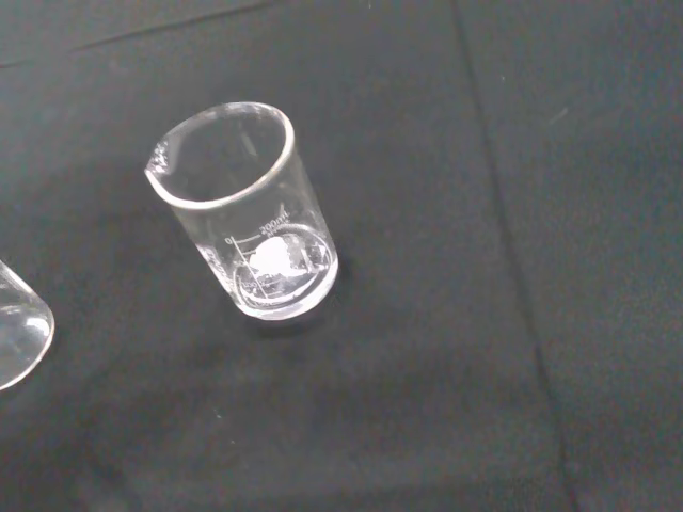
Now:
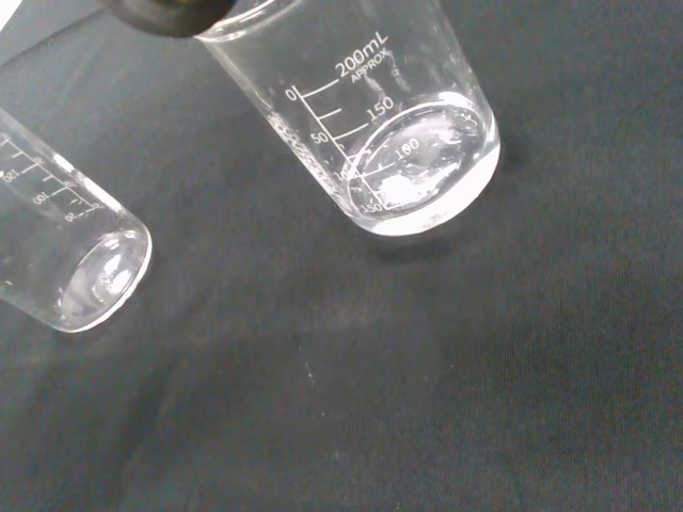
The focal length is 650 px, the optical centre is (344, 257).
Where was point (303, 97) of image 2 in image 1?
[236, 242]
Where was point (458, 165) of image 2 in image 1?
[316, 279]
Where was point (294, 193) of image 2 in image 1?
[184, 283]
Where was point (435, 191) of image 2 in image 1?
[302, 294]
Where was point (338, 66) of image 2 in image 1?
[261, 228]
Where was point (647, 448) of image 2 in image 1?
[426, 443]
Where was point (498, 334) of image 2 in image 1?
[344, 384]
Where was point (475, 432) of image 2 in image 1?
[334, 443]
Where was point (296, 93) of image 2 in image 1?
[232, 240]
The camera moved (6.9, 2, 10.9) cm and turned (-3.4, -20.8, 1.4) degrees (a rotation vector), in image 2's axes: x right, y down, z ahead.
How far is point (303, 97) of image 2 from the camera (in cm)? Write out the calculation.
Same point in image 1: (236, 242)
Lens distortion: small
Corrected for the turn = (236, 242) rotated by (3.4, 20.8, -1.4) degrees = (474, 202)
Disparity in x = 474 - 303 = 171 px
Pixels from centre = 474 - 344 = 130 px
Depth = (focal length · move right - pixels from centre · move ahead) / disparity = (650 · 6.9 - 130 · 10.9) / 171 = (4485 - 1417) / 171 = 3068 / 171 = 17.9 cm
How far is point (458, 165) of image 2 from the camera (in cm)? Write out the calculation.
Same point in image 1: (316, 279)
Lens distortion: small
Corrected for the turn = (316, 279) rotated by (3.4, 20.8, -1.4) degrees = (560, 238)
Disparity in x = 560 - 458 = 102 px
Pixels from centre = 560 - 344 = 216 px
Depth = (focal length · move right - pixels from centre · move ahead) / disparity = (650 · 6.9 - 216 · 10.9) / 102 = (4485 - 2354.4) / 102 = 2130.6 / 102 = 20.9 cm
